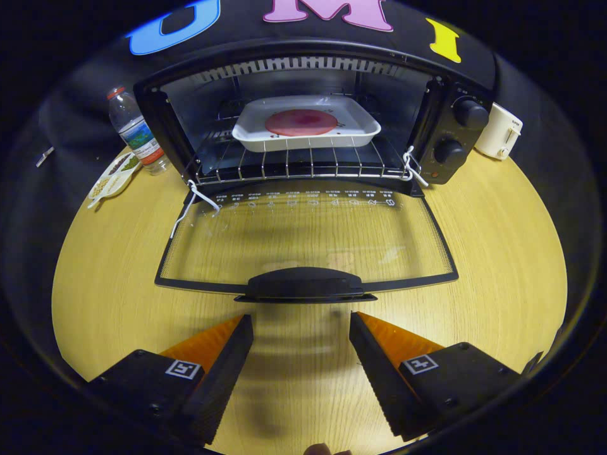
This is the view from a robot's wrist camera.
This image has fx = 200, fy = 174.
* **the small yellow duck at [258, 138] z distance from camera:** No small yellow duck in this image
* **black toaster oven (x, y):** [447, 135]
